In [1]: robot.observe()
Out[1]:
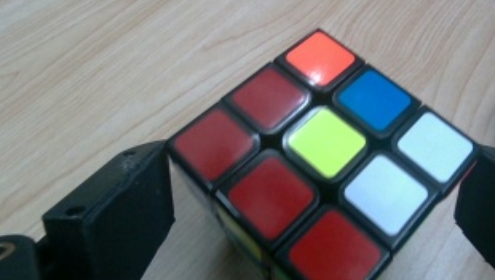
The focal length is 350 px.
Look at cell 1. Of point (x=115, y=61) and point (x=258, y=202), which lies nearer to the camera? point (x=258, y=202)
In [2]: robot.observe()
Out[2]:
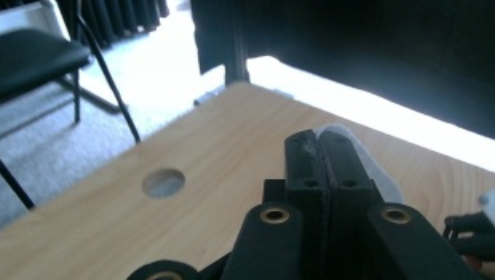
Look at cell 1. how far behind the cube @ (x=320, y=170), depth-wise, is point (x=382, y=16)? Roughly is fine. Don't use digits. one hundred two millimetres
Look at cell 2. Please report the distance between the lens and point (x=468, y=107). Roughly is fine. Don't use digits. one thousand one hundred twenty-nine millimetres
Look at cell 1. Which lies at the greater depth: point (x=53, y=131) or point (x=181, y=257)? point (x=53, y=131)
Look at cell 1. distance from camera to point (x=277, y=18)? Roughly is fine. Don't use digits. one hundred eighty-three millimetres
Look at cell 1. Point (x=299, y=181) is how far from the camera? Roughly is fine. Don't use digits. seventy-five millimetres
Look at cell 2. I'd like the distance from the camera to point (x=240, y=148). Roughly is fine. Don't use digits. four hundred sixty-seven millimetres
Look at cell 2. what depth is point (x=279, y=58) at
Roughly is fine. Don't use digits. one thousand six hundred forty-six millimetres
